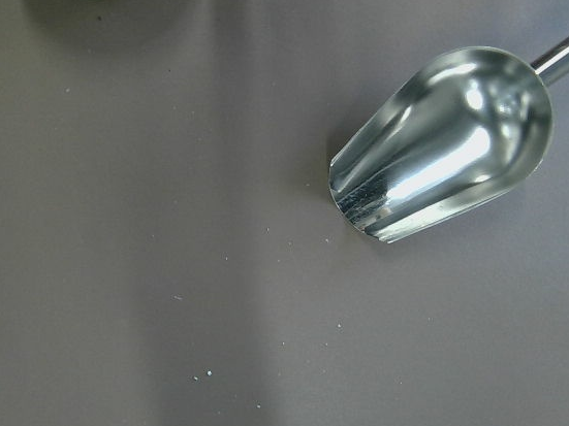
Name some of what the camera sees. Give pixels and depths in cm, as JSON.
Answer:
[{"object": "metal scoop", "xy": [444, 143], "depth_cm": 31.8}]

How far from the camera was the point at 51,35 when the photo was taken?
351mm

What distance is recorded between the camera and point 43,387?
36.0 centimetres

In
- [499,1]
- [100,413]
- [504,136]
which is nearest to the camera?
[504,136]

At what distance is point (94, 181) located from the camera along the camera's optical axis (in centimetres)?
35.3

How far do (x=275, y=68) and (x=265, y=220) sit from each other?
0.110m

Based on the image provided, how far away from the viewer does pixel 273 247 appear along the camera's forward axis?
1.148ft

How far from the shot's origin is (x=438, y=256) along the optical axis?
345mm

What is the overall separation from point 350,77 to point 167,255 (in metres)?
0.186

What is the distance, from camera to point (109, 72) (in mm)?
350

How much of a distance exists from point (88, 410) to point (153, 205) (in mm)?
163

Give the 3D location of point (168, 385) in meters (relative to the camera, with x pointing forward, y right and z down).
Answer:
(0.356, -0.086, 0.129)

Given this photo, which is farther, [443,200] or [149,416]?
[149,416]

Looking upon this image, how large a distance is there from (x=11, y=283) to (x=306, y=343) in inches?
8.90

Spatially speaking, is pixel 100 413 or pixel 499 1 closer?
pixel 499 1

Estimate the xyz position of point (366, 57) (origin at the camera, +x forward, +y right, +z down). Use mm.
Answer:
(342, 58, -112)

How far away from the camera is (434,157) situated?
32.1cm

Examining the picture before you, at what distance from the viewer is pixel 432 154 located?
320 mm
